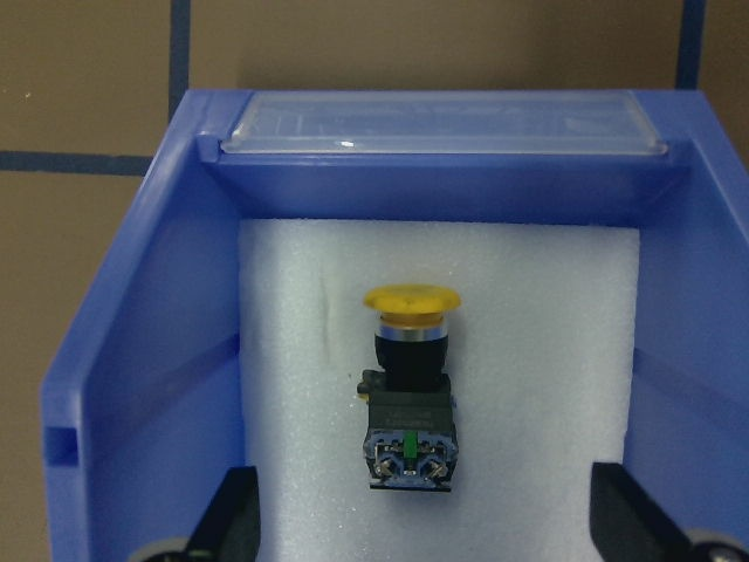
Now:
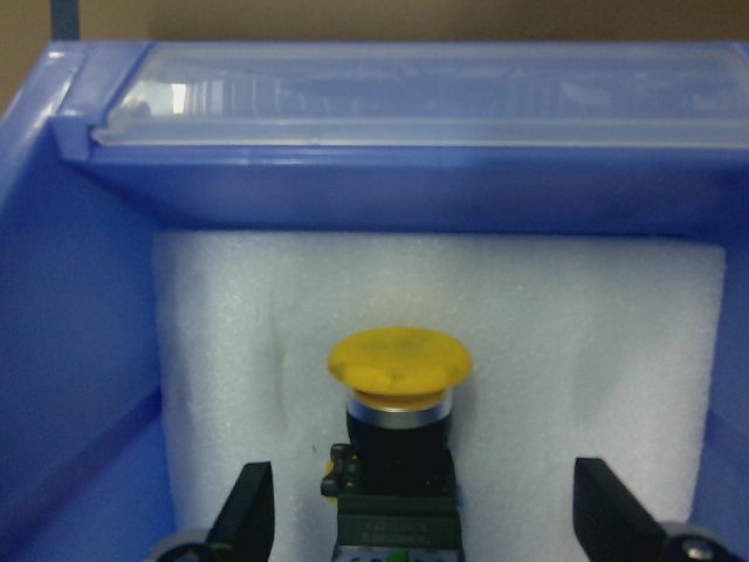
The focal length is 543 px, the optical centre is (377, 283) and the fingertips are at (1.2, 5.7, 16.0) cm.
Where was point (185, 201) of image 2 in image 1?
[268, 195]
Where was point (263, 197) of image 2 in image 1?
[322, 190]
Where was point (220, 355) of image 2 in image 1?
[284, 306]
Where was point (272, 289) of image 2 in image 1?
[322, 259]
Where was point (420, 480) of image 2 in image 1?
[425, 381]
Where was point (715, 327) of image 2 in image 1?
[636, 286]
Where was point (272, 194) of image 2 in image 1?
[328, 188]
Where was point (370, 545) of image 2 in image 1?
[391, 428]
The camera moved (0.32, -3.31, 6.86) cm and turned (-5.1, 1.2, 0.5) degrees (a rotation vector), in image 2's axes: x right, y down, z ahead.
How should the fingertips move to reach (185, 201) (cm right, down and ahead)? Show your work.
Same point in image 1: (268, 195)
Lens distortion: small
Corrected for the turn = (268, 195) rotated by (5.1, -1.2, -0.5) degrees = (253, 145)
Disparity in x = 253 − 185 = 68 px
Pixels from centre = 253 − 377 = -124 px
Depth = (focal length × move right − pixels from centre × move ahead) / disparity = (543 × 0.32 − (-124) × 6.86) / 68 = (173.76 − (-850.64)) / 68 = 1024.4 / 68 = 15.1 cm
Right of the camera = (x − centre x) × depth / focal length = (185 − 377) × 15.1 / 543 = -5.3 cm
Down from the camera = (y − centre y) × depth / focal length = (201 − 283) × 15.1 / 543 = -2.3 cm
From the fingertips = (right, down, depth) − fingertips = (-5.3, -2.3, 15.1) − (1.2, 5.7, 16.0) = (-6.5, -8.0, -0.9) cm
Would the fingertips close on that exact spot? no
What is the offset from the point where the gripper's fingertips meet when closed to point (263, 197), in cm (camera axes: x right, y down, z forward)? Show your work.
Same point in image 1: (322, 190)
Lens distortion: small
Corrected for the turn = (322, 190) rotated by (5.1, -1.2, -0.5) degrees = (308, 140)
Disparity in y = 140 − 197 = -57 px
Pixels from centre = 140 − 283 = -143 px
Depth = (focal length × move down − pixels from centre × move ahead) / disparity = (543 × (-3.31) − (-143) × 6.86) / (-57) = (-1797.33 − (-980.98)) / (-57) = -816.35 / (-57) = 14.3 cm
Right of the camera = (x − centre x) × depth / focal length = (263 − 377) × 14.3 / 543 = -3.0 cm
Down from the camera = (y − centre y) × depth / focal length = (197 − 283) × 14.3 / 543 = -2.3 cm
From the fingertips = (right, down, depth) − fingertips = (-3.0, -2.3, 14.3) − (1.2, 5.7, 16.0) = (-4.2, -8.0, -1.7) cm
Would the fingertips close on that exact spot? no
